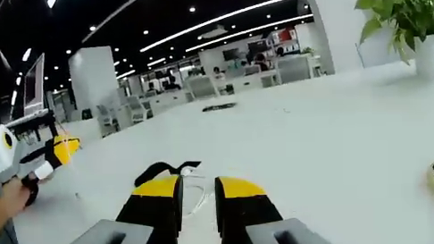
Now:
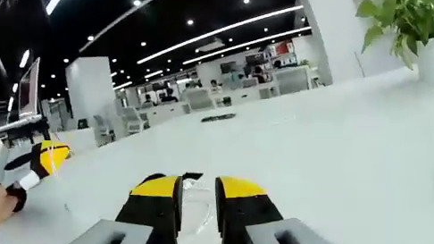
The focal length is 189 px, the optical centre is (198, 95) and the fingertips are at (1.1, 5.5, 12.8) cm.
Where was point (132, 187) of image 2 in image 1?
[135, 178]
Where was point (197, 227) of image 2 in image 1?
[193, 208]
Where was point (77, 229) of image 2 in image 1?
[88, 214]
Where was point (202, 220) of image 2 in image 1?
[197, 202]
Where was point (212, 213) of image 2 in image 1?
[207, 196]
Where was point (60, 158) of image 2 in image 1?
[72, 151]
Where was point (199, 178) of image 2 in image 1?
[198, 165]
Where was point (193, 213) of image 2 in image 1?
[190, 197]
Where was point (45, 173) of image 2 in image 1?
[59, 163]
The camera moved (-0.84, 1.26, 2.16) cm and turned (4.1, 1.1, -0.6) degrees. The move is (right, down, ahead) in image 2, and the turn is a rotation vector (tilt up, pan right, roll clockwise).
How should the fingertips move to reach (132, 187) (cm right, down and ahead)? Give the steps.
In image 1: (135, 178)
Lens distortion: too large to triangulate
Depth ≈ 28.2 cm
Right of the camera ≈ -11.2 cm
Down from the camera ≈ 15.6 cm
Offset = (right, down, depth) − fingertips = (-11.2, 15.6, 28.2) − (1.1, 5.5, 12.8) = (-12.3, 10.1, 15.4) cm
Between the fingers? no
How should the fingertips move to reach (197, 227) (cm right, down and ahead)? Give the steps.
In image 1: (193, 208)
Lens distortion: too large to triangulate
Depth ≈ 15.9 cm
Right of the camera ≈ -0.1 cm
Down from the camera ≈ 13.4 cm
Offset = (right, down, depth) − fingertips = (-0.1, 13.4, 15.9) − (1.1, 5.5, 12.8) = (-1.2, 7.9, 3.1) cm
Between the fingers? no
